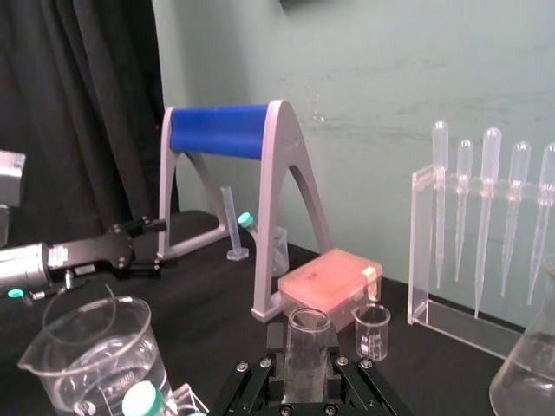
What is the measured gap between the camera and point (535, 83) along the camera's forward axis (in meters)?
0.515

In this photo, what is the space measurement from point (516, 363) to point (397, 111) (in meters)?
0.531

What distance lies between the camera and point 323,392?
5.79 inches

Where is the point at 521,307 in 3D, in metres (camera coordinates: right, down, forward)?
(0.432, 0.168, 0.607)

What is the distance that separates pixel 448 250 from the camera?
2.118ft

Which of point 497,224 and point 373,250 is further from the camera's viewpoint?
point 373,250

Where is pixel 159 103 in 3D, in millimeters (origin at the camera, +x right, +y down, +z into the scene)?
(-418, -379, 1168)

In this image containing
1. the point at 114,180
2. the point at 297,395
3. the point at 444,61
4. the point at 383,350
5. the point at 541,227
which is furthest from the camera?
the point at 114,180

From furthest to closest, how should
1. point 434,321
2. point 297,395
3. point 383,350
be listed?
point 434,321, point 383,350, point 297,395

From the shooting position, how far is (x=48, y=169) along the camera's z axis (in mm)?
1094

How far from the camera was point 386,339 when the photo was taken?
37.0cm

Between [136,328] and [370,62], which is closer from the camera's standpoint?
[136,328]

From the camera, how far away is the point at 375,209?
0.812 m

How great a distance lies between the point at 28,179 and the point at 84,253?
88.1cm

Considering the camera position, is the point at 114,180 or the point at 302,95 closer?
the point at 302,95

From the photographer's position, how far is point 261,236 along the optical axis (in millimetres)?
437

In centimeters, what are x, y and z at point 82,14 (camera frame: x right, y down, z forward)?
(-47.9, -48.3, 81.8)

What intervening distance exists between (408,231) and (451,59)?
0.357m

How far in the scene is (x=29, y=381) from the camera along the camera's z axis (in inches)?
15.76

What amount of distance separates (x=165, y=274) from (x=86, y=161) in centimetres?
60.9

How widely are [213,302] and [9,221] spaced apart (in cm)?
27.2

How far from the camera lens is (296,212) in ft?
3.326

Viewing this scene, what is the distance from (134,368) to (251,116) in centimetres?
31.3
